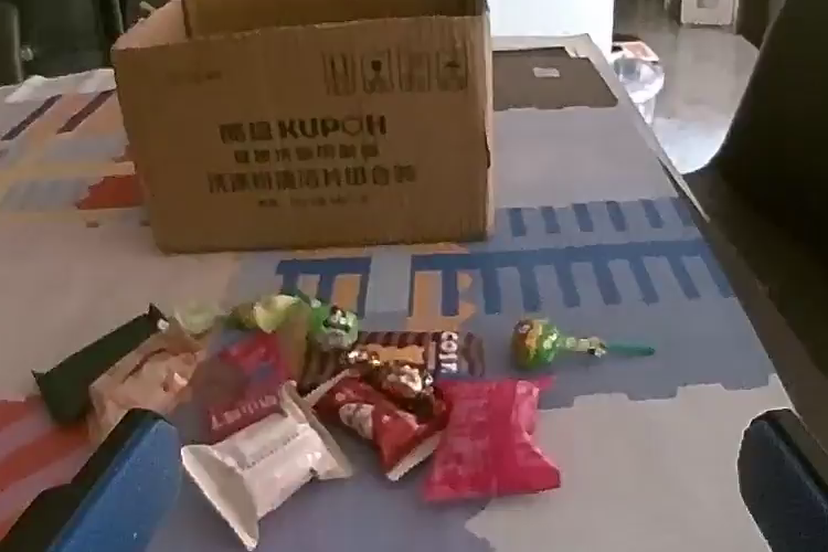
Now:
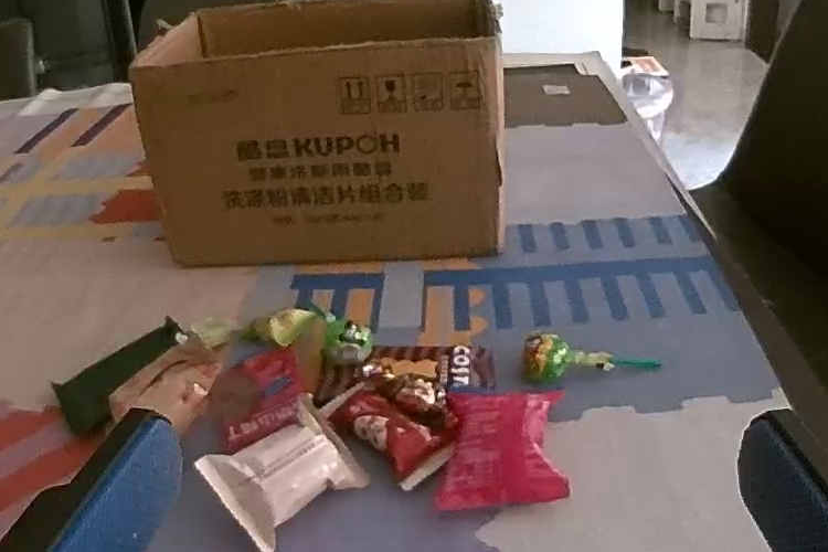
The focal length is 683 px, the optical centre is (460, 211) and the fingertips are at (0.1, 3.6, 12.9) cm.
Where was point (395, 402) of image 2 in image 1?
[381, 389]
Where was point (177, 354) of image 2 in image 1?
[158, 342]
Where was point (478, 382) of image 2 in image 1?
[467, 368]
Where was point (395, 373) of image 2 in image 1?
[381, 360]
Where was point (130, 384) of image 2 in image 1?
[111, 373]
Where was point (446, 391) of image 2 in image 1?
[434, 378]
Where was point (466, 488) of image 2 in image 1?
[455, 478]
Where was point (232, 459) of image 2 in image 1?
[214, 449]
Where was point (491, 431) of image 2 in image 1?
[480, 418]
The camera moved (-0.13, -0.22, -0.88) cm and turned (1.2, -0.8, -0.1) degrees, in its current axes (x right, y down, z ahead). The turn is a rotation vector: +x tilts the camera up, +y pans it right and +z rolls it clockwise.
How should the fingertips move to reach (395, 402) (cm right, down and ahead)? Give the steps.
Same point in image 1: (381, 389)
Lens distortion: small
Without the rotation = (381, 389) rotated by (-1.2, 0.8, 0.1) degrees = (390, 404)
Parallax in x = 390 − 395 = -5 px, too small to triangulate
Depth by eye ≈ 31.0 cm
Right of the camera ≈ -3.0 cm
Down from the camera ≈ 9.0 cm
Offset = (right, down, depth) − fingertips = (-3.0, 9.0, 31.0) − (0.1, 3.6, 12.9) = (-3.1, 5.4, 18.1) cm
Between the fingers? no
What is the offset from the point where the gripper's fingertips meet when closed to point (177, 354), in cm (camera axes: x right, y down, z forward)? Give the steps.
Same point in image 1: (158, 342)
Lens distortion: too large to triangulate
Depth by eye ≈ 30.7 cm
Right of the camera ≈ -13.8 cm
Down from the camera ≈ 7.0 cm
Offset = (right, down, depth) − fingertips = (-13.8, 7.0, 30.7) − (0.1, 3.6, 12.9) = (-13.9, 3.4, 17.8) cm
Between the fingers? no
